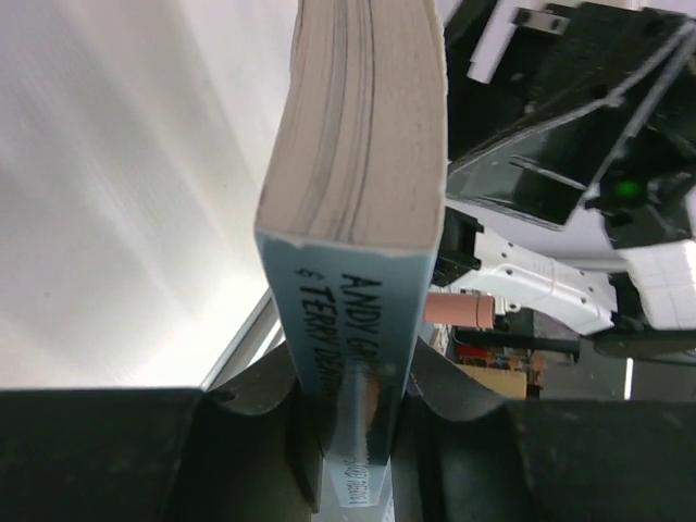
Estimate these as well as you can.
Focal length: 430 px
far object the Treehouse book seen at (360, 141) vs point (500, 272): Point (500, 272).
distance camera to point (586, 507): 29 millimeters.
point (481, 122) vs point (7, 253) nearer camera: Point (7, 253).
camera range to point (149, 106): 263 millimeters.
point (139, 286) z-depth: 262 millimeters.
